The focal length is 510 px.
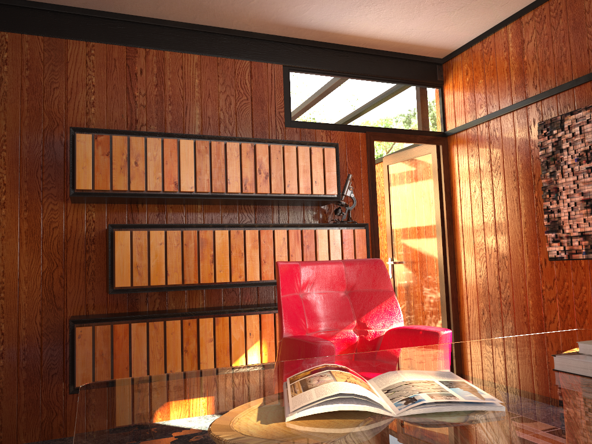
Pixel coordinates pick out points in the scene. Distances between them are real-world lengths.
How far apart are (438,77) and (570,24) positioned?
47.3 inches

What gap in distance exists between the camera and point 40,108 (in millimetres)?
3061

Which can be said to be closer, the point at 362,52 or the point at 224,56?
the point at 224,56

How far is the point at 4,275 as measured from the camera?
291cm

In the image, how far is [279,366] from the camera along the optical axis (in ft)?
4.94

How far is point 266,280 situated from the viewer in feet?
10.4

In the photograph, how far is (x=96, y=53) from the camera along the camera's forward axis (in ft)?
10.5

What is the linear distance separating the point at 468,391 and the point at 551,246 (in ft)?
7.85

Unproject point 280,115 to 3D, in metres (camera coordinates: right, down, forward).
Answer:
(-0.11, -0.75, 3.63)

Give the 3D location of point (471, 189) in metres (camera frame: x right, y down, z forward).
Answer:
(1.33, -0.24, 3.88)

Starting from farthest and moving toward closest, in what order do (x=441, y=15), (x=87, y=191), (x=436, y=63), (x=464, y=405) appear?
(x=436, y=63) > (x=441, y=15) > (x=87, y=191) > (x=464, y=405)

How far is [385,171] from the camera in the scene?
4708 millimetres

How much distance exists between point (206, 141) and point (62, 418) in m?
1.81

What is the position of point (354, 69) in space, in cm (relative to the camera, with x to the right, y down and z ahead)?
(45, -116, 389)

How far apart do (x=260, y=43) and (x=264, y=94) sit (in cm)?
37

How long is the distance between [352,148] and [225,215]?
1.10 meters

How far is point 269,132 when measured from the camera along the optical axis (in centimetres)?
359

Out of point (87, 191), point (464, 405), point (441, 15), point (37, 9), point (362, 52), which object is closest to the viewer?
point (464, 405)

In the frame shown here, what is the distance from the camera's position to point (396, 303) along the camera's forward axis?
238 cm

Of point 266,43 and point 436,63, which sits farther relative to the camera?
point 436,63

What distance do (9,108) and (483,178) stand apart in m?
3.16

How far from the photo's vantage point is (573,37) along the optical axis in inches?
120

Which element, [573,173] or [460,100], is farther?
[460,100]
